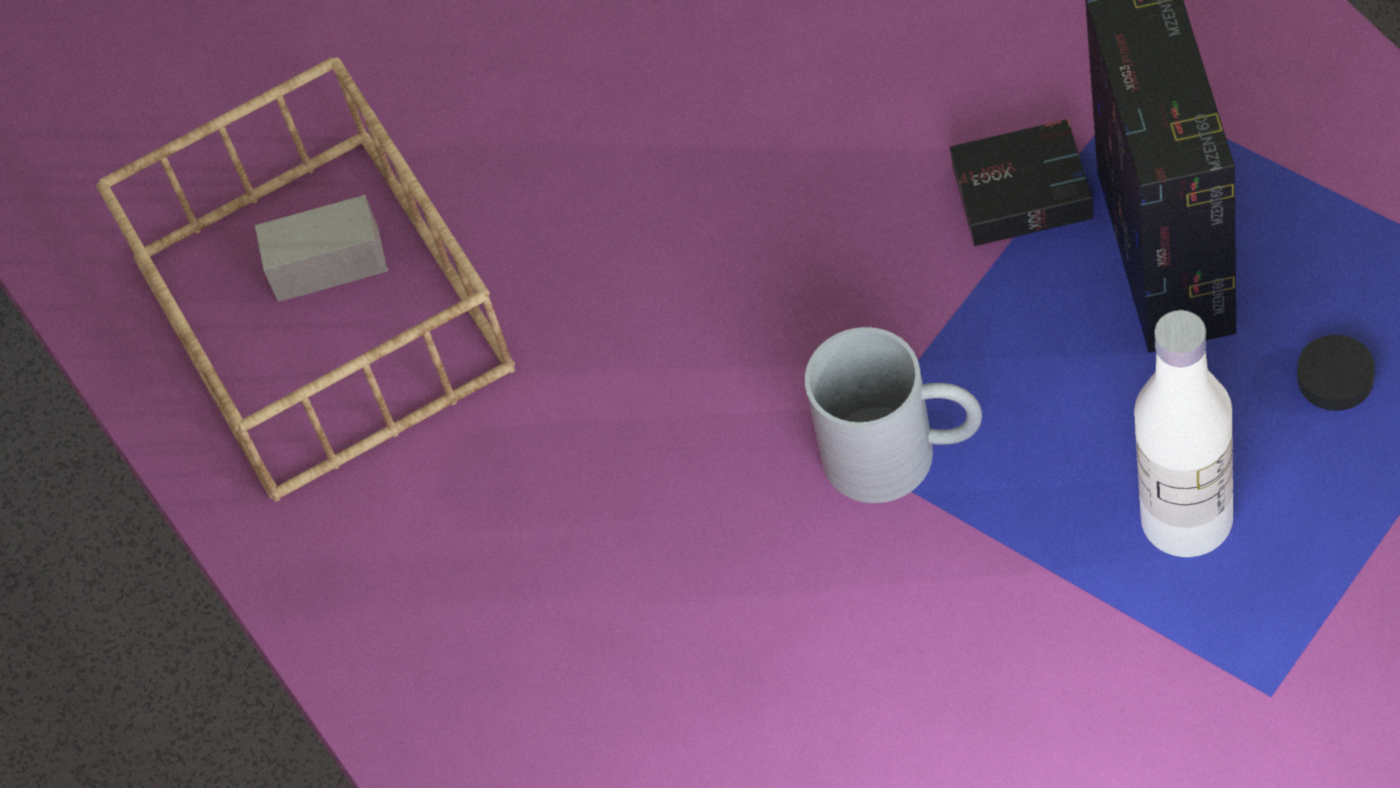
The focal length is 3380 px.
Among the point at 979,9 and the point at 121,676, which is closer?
the point at 979,9

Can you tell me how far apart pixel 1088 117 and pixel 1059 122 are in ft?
0.134

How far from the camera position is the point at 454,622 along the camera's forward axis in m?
2.257

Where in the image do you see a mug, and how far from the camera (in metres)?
[872, 391], 2.272 metres

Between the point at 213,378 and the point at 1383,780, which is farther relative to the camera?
the point at 213,378

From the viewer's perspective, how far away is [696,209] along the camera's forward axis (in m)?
2.400

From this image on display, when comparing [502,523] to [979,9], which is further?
[979,9]

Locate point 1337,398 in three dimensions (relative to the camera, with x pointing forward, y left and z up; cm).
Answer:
(223.2, -42.1, -0.3)

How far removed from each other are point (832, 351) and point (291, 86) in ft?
1.480

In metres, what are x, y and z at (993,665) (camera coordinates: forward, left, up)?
(2.185, -0.190, -0.176)

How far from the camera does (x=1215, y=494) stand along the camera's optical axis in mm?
2144

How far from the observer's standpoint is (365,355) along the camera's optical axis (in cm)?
225.4

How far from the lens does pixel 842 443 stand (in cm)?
219.7

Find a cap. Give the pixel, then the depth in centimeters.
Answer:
(1335, 372), 224.2 centimeters

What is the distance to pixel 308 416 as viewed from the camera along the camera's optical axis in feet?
7.453

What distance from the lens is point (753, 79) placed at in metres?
2.452

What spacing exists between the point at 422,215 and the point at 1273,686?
70.5 centimetres

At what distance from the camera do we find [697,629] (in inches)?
87.73

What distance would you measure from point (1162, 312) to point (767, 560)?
31.0 centimetres
